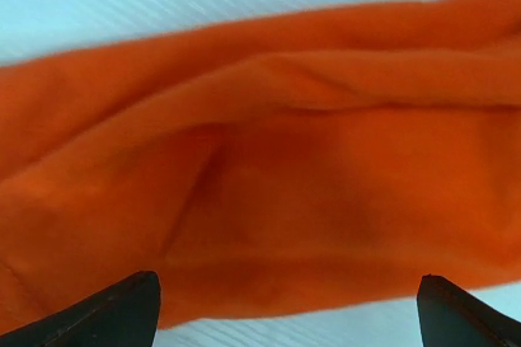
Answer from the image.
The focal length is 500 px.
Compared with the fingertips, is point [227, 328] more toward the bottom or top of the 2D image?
bottom
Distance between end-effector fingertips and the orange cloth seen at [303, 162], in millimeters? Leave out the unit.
46
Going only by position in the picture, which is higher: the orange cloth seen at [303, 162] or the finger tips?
the orange cloth seen at [303, 162]
